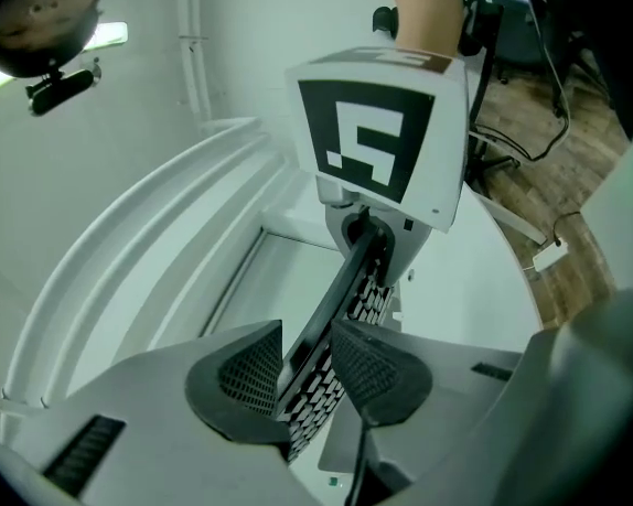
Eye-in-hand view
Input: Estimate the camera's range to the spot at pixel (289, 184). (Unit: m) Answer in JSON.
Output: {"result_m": 1.499}
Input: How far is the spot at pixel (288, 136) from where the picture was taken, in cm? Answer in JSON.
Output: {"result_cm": 157.1}
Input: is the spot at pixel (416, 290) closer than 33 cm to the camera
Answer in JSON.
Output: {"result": false}
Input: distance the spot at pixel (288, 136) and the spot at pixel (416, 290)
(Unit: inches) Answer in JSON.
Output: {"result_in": 73.2}
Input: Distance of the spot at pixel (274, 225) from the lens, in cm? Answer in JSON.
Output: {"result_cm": 132.7}
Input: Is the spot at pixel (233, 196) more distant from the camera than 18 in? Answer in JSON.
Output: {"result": true}
